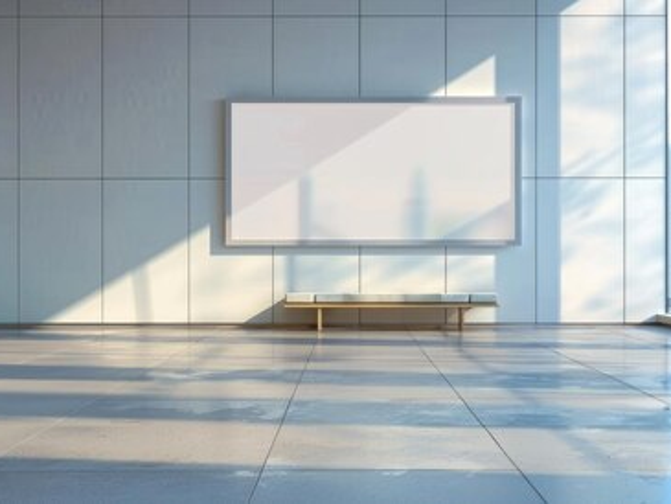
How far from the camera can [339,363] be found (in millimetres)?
9374

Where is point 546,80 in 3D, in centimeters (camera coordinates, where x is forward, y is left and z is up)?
(1435, -312, 254)

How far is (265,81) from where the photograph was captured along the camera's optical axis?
14.5m

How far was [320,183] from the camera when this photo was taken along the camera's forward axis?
566 inches

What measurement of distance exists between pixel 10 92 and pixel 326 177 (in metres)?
4.83

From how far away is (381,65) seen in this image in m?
14.4

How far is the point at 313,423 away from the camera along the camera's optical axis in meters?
5.83

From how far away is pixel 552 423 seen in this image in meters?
5.79

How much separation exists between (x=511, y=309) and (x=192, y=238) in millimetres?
4835

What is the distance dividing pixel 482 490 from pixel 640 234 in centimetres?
1105

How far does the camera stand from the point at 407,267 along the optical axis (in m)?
14.4

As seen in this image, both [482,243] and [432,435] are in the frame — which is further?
[482,243]

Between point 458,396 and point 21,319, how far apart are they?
9410 mm

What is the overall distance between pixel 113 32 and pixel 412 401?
973 centimetres

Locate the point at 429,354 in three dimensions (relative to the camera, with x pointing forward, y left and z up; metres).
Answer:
(10.37, -1.00, -1.08)

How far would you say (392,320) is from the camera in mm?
14430

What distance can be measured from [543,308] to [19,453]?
34.3 ft

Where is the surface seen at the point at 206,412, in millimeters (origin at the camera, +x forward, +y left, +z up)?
(6306, 822, -1029)

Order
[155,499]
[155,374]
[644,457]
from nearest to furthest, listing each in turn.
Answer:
[155,499], [644,457], [155,374]

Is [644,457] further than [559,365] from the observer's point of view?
No

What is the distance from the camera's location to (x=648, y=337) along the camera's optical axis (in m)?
12.3

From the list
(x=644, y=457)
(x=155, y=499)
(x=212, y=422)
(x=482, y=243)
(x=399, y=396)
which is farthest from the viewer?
(x=482, y=243)

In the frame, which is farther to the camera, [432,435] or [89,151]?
[89,151]
